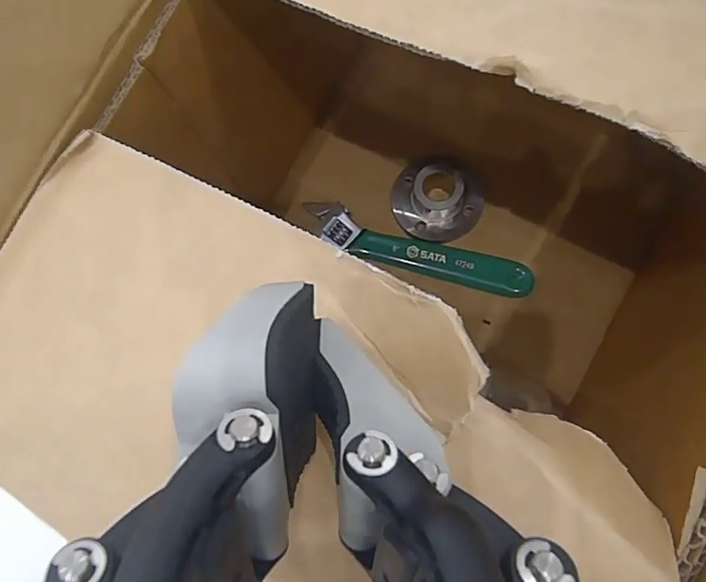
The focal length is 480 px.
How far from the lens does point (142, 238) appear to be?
0.507 feet

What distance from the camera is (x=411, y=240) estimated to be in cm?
30.0

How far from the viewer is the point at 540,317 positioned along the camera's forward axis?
288mm

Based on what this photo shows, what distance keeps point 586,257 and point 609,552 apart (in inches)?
8.41

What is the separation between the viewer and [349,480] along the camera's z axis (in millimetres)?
85

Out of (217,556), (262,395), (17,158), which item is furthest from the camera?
(17,158)

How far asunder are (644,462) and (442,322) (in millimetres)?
100

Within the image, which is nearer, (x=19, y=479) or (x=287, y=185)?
(x=19, y=479)

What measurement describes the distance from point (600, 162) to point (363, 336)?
9.63 inches

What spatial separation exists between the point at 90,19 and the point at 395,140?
199 millimetres

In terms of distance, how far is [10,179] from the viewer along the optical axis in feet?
0.523

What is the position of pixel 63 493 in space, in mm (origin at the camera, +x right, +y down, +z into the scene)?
(-90, 63, 136)

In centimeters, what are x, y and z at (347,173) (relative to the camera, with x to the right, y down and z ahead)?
(-0.4, -7.7, 32.3)

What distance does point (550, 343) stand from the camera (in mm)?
284

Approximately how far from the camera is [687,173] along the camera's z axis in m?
0.281

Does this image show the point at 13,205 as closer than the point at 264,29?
Yes

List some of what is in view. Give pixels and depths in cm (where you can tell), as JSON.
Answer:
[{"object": "round metal ring", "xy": [438, 195]}, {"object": "green-handled wrench", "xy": [438, 256], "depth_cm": 29.5}]

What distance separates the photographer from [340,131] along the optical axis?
1.085 feet
